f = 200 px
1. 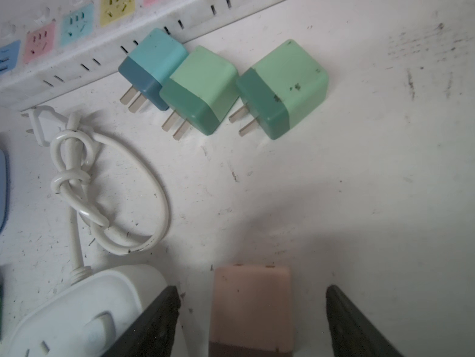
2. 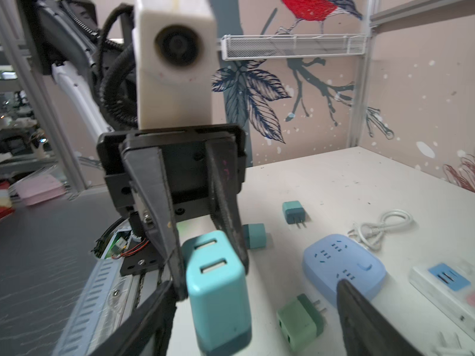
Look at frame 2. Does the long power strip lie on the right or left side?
right
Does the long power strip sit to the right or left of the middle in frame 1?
left
